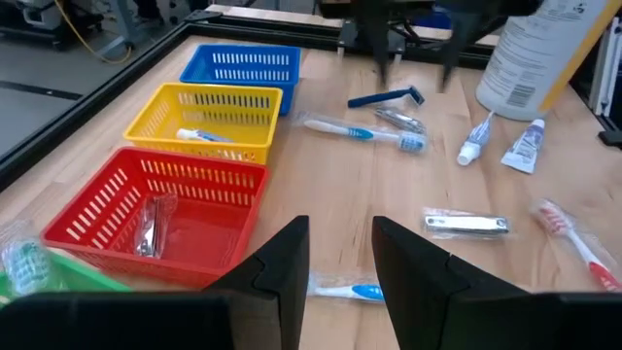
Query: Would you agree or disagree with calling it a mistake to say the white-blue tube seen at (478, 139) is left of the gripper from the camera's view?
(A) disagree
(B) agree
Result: B
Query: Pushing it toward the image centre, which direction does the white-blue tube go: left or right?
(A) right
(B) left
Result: B
